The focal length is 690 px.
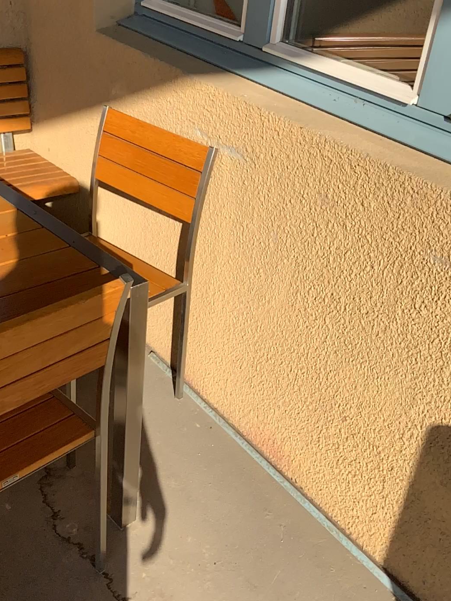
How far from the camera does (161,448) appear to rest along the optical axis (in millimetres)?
2101

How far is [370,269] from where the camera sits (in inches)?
62.3

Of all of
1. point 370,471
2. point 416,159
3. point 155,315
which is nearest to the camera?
point 416,159

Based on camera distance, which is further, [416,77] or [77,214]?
[77,214]

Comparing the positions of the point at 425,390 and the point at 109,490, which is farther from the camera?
the point at 109,490

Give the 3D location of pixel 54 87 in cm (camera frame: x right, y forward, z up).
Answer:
(-64, 259, 80)

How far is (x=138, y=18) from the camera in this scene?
224cm

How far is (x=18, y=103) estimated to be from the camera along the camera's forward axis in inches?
108

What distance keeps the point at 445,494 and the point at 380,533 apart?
0.91 feet

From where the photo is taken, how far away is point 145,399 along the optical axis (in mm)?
2308

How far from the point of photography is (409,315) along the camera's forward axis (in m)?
1.52

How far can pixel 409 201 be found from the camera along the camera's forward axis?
1.45 meters

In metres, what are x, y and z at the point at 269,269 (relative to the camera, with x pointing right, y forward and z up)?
(0.12, 1.87, 0.08)

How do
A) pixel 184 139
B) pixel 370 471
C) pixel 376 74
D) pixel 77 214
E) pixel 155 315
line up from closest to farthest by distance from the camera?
pixel 376 74 < pixel 370 471 < pixel 184 139 < pixel 155 315 < pixel 77 214

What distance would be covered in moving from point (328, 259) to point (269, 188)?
0.25 metres

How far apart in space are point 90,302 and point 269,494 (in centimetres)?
100

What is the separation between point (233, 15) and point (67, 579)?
2.07 m

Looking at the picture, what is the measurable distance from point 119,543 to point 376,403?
74 centimetres

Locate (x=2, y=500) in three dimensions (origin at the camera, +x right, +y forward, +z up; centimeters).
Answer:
(-60, 185, -54)

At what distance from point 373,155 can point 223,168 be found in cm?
52

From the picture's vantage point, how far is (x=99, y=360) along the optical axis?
1383 millimetres

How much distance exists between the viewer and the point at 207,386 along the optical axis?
227cm
